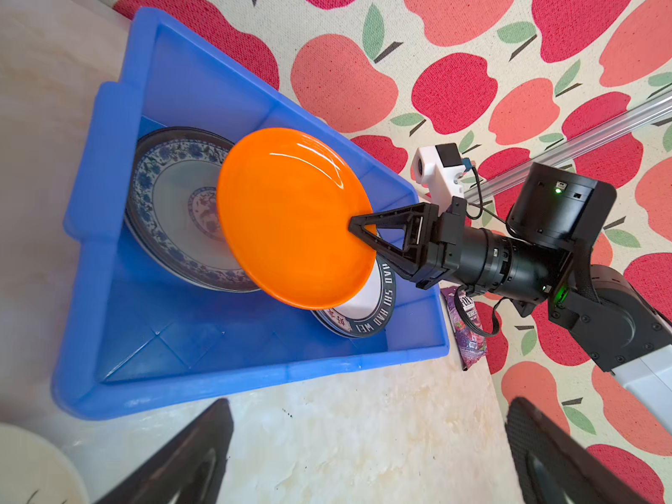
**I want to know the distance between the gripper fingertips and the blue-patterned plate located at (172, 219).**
Approx. 22.1 cm.

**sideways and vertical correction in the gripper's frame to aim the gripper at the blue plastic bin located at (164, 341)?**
15.8 cm to the left and 7.1 cm down.

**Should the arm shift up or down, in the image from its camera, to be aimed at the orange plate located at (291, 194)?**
Up.

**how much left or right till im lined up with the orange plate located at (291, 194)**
7.0 cm to the left.

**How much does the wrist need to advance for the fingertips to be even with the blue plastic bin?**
Approx. 10.7 cm.

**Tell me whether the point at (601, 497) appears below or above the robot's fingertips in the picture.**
Below.

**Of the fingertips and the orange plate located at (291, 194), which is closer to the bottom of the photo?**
The fingertips.

